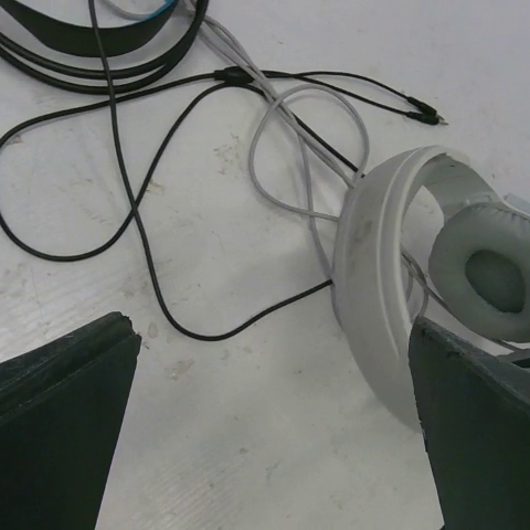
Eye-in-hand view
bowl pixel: not visible
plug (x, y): <426, 110>
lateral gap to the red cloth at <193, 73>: not in this picture
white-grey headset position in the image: <368, 254>
